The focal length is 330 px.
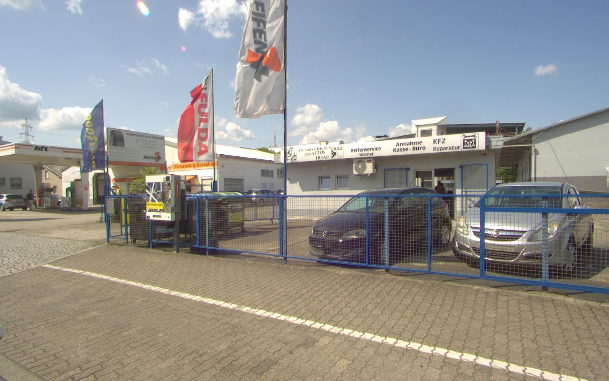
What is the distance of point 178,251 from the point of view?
8042mm

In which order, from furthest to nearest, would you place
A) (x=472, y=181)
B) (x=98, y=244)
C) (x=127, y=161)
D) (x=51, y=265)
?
(x=472, y=181)
(x=127, y=161)
(x=98, y=244)
(x=51, y=265)

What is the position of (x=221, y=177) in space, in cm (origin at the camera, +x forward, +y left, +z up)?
(3019, 755, 111)

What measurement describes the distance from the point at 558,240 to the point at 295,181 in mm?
12965

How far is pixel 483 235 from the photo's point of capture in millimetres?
4639

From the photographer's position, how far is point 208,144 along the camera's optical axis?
13.0m

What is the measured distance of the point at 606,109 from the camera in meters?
25.7

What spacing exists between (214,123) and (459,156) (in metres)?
9.77

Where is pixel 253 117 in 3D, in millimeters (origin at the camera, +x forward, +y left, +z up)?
(6000, 918, 1266)

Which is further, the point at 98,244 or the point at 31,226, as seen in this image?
the point at 31,226

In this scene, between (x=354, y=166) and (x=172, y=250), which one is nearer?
(x=172, y=250)

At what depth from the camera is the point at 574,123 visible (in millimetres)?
26930

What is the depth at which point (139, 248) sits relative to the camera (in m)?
8.29

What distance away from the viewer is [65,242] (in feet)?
31.3

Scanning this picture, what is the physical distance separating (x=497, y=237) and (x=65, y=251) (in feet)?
30.8

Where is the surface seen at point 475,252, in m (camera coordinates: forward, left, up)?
(5.52, -2.82, -0.98)

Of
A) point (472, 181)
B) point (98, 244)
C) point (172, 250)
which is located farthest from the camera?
point (472, 181)

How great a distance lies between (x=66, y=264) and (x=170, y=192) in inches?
98.7

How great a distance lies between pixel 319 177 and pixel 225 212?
6.67m

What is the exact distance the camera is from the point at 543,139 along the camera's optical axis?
27.9 m

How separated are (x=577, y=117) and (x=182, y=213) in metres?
31.1

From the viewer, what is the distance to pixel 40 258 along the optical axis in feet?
23.8

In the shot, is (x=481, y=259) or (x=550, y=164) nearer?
(x=481, y=259)
